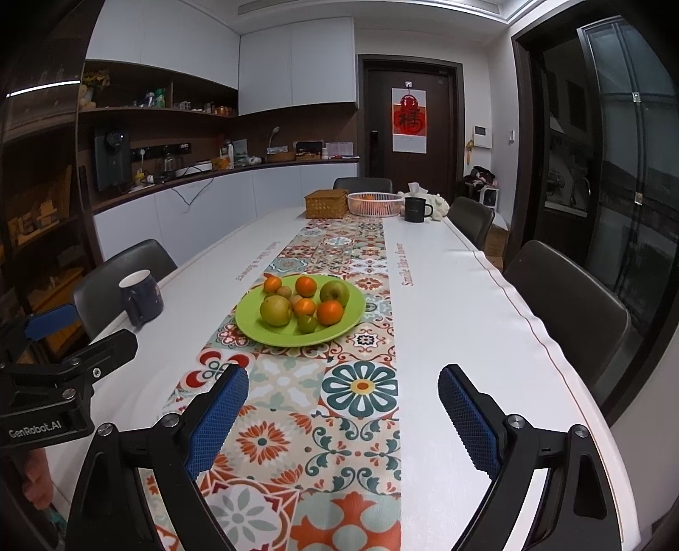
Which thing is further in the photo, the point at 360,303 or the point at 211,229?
the point at 211,229

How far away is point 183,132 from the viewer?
4.921ft

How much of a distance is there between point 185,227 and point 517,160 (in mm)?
2337

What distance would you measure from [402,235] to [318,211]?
0.401m

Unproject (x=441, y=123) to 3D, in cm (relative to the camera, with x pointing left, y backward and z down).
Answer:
(-96.5, -204.5, -165.2)

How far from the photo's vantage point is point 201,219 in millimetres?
1399

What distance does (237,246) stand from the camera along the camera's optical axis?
80.3 cm

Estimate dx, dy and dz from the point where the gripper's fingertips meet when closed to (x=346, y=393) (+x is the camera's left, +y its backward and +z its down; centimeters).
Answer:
(-0.3, -16.7, 8.5)

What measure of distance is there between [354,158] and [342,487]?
231.8 centimetres

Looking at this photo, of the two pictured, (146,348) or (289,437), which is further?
(146,348)

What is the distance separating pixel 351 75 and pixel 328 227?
1599 millimetres

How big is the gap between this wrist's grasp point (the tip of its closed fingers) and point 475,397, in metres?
0.067

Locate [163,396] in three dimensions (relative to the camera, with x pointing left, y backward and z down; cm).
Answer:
(24.5, -27.3, 14.2)

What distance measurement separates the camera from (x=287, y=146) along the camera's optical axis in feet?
7.030

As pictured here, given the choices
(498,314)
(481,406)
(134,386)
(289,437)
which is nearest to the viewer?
(481,406)

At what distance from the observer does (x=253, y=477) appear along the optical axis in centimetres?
19.6

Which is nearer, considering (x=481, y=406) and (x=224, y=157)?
(x=481, y=406)

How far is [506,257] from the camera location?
1.863m

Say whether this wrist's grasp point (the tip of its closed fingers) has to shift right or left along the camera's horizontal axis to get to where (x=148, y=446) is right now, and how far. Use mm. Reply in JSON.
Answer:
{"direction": "left", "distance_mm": 61}

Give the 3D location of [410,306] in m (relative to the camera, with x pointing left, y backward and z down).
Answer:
(-0.121, -0.464, 0.027)

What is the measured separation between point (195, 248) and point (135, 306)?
1137 millimetres

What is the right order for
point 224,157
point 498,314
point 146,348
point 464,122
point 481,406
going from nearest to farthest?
point 481,406 → point 146,348 → point 498,314 → point 224,157 → point 464,122

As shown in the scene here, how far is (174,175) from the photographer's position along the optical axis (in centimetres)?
131.9

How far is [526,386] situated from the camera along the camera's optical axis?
277 mm

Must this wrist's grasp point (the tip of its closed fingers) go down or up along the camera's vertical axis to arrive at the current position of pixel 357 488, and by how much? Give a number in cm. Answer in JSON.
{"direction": "down", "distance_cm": 14.4}

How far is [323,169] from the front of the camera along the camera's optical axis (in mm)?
1989

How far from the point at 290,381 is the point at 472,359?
254 millimetres
